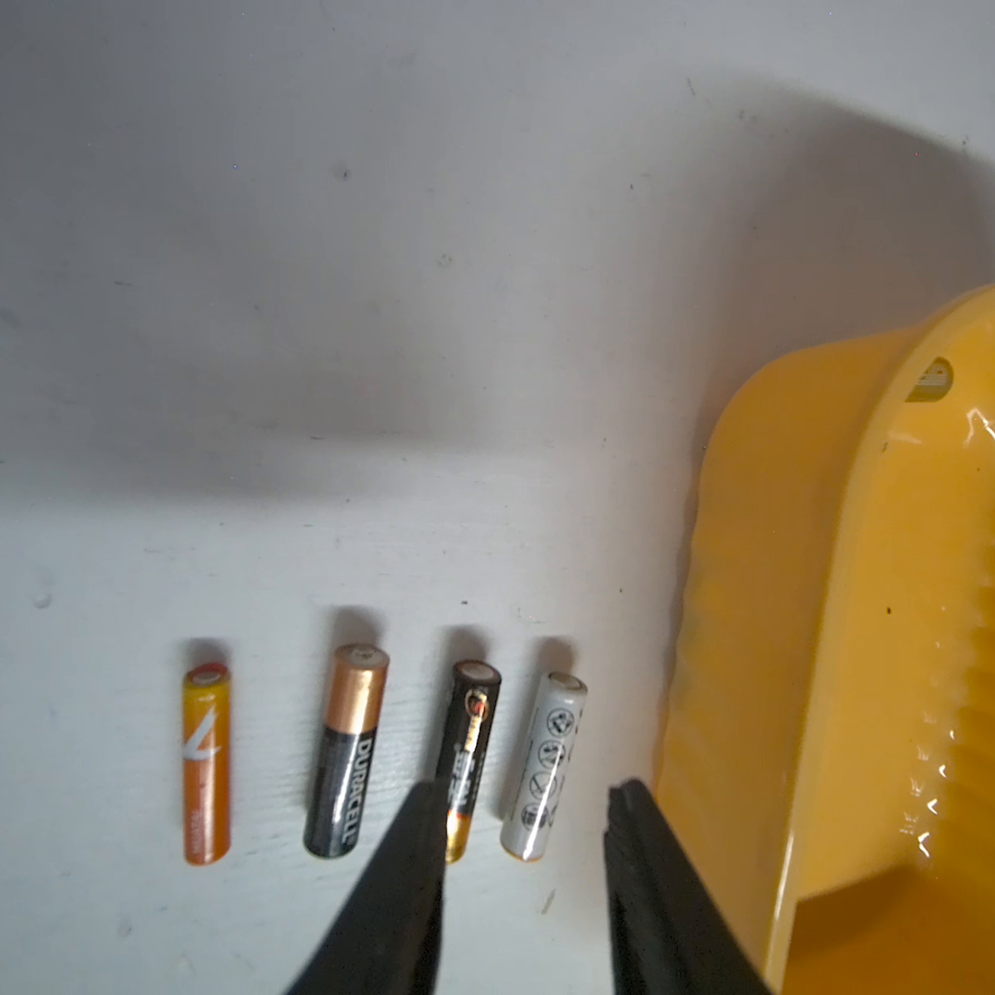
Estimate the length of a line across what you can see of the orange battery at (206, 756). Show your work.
Real size ≈ 4.6 cm
Opposite edges: (206, 663), (206, 863)
Apparent size = 863 - 663 = 200 px
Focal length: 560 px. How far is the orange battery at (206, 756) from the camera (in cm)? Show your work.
Distance from the camera = focal length * real size / apparent size = 560 * 4.6 / 200 = 12.9 cm
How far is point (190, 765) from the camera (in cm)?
13.0
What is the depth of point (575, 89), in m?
0.144
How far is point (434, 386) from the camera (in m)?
0.143
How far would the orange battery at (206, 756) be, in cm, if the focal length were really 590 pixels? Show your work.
Distance from the camera = focal length * real size / apparent size = 590 * 4.6 / 200 = 13.6 cm
